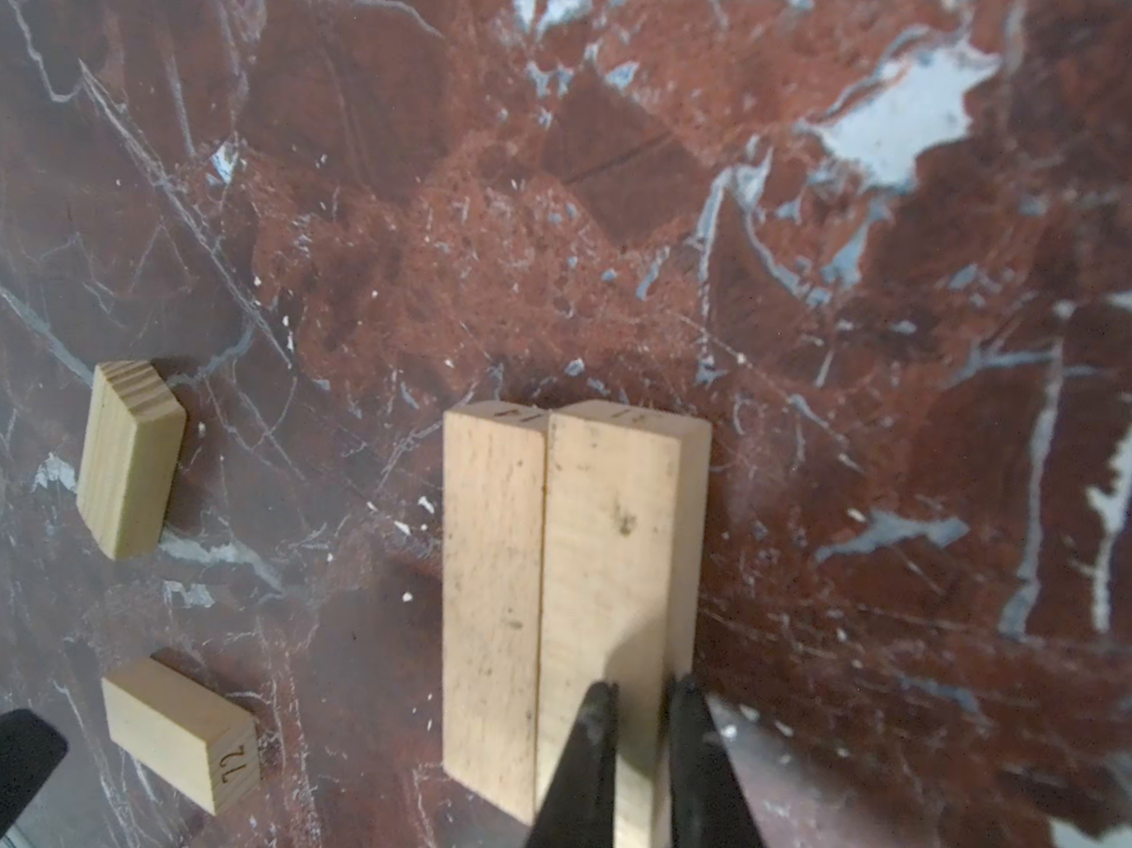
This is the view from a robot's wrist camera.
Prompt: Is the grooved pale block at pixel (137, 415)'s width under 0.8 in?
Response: nope

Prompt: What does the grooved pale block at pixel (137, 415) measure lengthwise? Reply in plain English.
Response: About 2.6 in.

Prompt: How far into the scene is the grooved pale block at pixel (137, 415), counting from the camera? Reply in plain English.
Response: 6.9 in from the camera.

